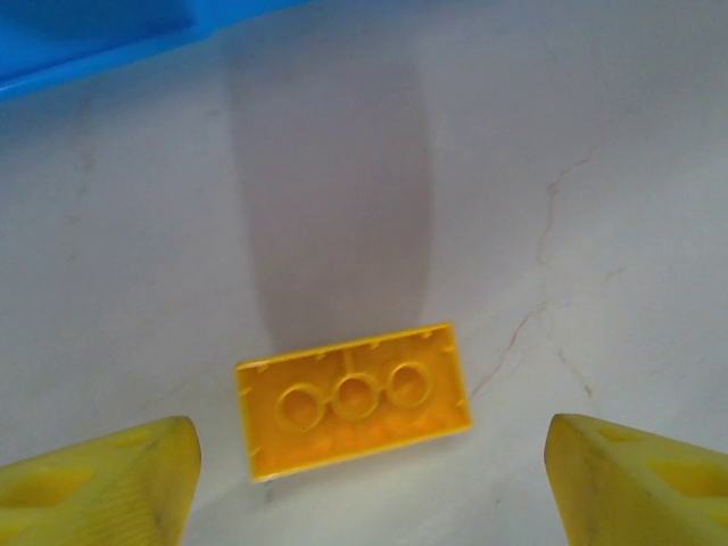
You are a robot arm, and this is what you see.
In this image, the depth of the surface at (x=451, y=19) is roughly 17.4 centimeters.
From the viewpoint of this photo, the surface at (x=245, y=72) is 15.7 centimeters away.
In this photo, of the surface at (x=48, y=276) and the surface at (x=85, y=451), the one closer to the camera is the surface at (x=85, y=451).
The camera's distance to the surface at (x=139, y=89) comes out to 15.0 centimeters.
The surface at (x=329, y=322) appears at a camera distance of 15.0 centimeters.
